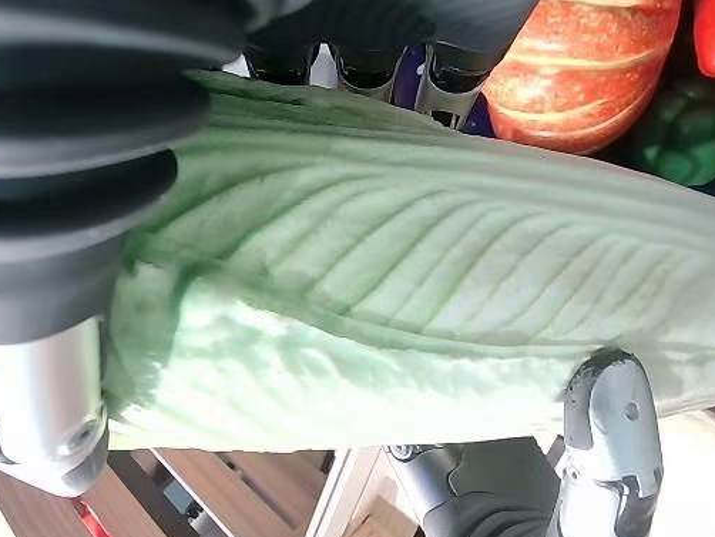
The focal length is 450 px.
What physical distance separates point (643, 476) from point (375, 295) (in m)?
0.09

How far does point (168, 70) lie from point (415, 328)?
66 millimetres

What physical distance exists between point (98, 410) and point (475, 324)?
7.9cm

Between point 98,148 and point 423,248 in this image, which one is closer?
point 98,148

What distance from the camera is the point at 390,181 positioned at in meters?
0.10

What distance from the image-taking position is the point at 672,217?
0.14 meters

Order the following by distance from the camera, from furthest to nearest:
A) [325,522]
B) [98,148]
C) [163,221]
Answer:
[325,522] > [163,221] > [98,148]

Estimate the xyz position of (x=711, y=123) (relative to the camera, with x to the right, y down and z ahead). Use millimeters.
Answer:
(280, -114, 388)

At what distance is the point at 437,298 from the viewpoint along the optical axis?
3.88 inches

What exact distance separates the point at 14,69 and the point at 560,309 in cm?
11.1

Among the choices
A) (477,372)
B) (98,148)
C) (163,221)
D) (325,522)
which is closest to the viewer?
(98,148)

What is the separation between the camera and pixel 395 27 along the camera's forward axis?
0.09 metres

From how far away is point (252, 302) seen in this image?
84 mm

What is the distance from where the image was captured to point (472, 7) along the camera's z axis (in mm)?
85

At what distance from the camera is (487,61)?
0.12 meters

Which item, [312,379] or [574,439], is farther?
[574,439]

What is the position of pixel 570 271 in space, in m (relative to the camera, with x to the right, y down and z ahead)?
(0.051, 0.001, 0.114)

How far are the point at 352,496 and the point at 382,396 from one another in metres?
0.44

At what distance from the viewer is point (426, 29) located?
0.09 meters

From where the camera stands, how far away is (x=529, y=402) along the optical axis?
0.363ft

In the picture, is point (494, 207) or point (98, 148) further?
point (494, 207)

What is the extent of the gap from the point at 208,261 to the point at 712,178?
46.6 centimetres

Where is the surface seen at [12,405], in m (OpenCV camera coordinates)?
(-0.053, 0.021, 0.064)
